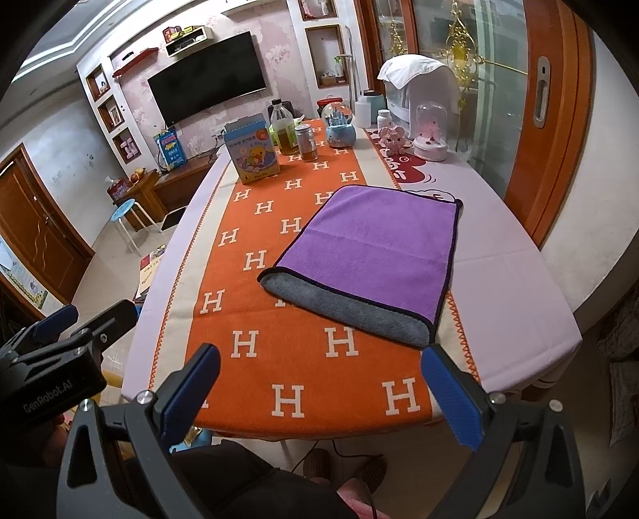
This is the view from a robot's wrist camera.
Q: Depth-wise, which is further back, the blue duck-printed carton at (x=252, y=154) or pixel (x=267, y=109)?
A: pixel (x=267, y=109)
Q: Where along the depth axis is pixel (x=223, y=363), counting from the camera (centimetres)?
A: 34.1 centimetres
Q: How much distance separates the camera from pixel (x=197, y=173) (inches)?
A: 77.3 inches
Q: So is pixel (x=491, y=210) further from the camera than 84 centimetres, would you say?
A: no
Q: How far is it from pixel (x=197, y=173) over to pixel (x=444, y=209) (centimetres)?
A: 222.7 centimetres
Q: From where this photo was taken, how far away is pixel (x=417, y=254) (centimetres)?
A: 40.1 centimetres
